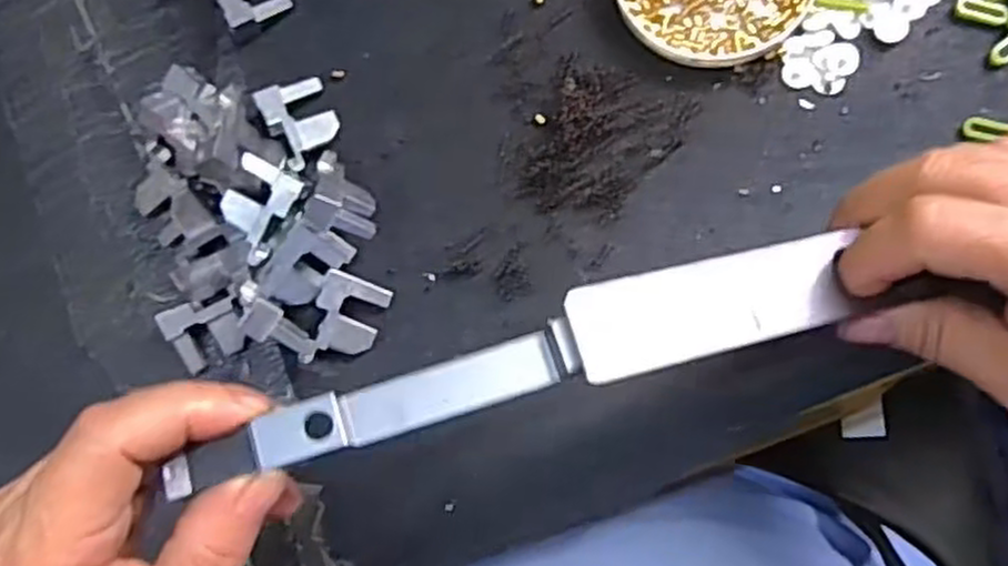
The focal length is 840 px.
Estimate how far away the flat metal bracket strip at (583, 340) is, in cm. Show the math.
Endpoints: (170, 459), (836, 278)
Real span: about 19.0 cm
Apparent span = sqrt((836 - 170)^2 + (459 - 278)^2) = 690 px
Distance from the camera = focal length * real span / apparent span = 840 * 19.0 / 690 = 23.1 cm
